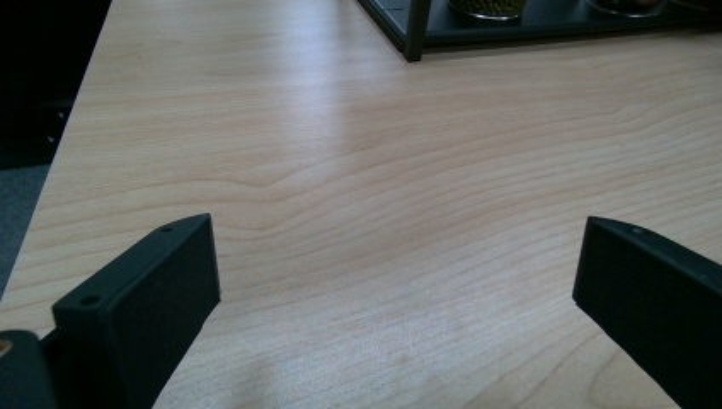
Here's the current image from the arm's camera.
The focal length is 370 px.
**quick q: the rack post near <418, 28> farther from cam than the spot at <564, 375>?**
yes

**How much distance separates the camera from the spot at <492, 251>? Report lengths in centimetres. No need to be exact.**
15 cm

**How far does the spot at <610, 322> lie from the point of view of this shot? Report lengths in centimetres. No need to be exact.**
8 cm

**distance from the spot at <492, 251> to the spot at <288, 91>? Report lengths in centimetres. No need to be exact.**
15 cm

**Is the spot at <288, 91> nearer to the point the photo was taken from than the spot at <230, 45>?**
yes

